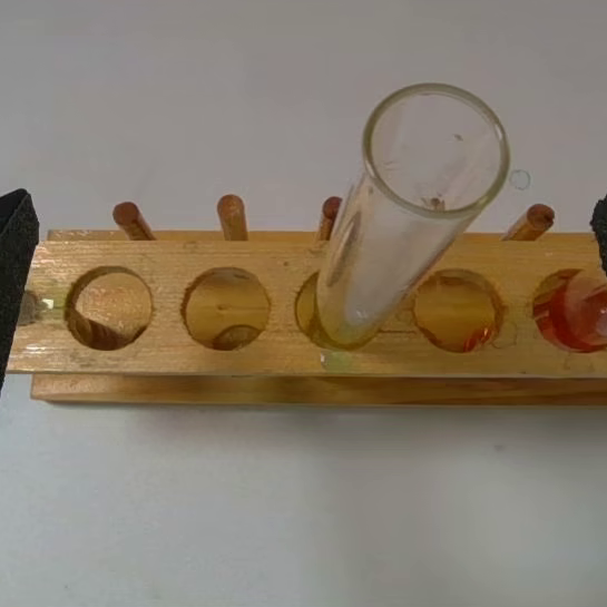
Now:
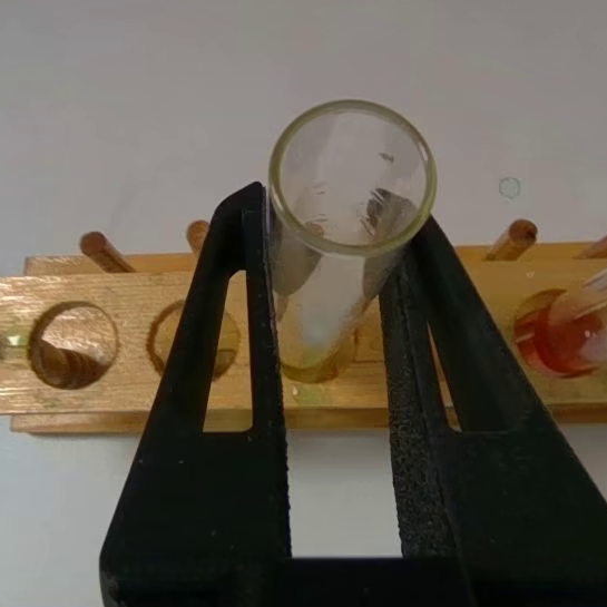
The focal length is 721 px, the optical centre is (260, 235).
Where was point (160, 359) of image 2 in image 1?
[193, 324]
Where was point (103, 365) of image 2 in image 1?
[126, 333]
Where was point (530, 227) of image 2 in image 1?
[547, 212]
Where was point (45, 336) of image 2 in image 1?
[77, 301]
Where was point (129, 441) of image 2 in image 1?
[143, 411]
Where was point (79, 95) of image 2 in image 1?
[101, 75]
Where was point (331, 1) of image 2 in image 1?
out of view
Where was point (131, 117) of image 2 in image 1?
[152, 98]
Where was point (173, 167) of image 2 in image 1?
[192, 149]
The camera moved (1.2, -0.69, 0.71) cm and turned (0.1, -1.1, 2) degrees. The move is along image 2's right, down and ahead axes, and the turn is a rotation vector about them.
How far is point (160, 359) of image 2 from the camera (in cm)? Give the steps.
In image 1: (193, 324)
Lens distortion: small
Without the rotation = (193, 324) rotated by (-0.1, 1.1, -2) degrees = (210, 327)
Shift in x = 210 - 160 = 50 px
Pixels from centre = 210 - 260 = -50 px
Depth = (focal length * move right - pixels from centre * move ahead) / shift = (721 * 1.2 - (-50) * 0.71) / 50 = (865.2 - (-35.5)) / 50 = 900.7 / 50 = 18.0 cm
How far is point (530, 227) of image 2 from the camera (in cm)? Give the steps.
In image 1: (547, 212)
Lens distortion: small
Without the rotation = (547, 212) rotated by (-0.1, 1.1, -2) degrees = (562, 203)
Shift in x = 562 - 530 = 32 px
Pixels from centre = 562 - 260 = 302 px
Depth = (focal length * move right - pixels from centre * move ahead) / shift = (721 * 1.2 - 302 * 0.71) / 32 = (865.2 - 214.42) / 32 = 650.78 / 32 = 20.3 cm
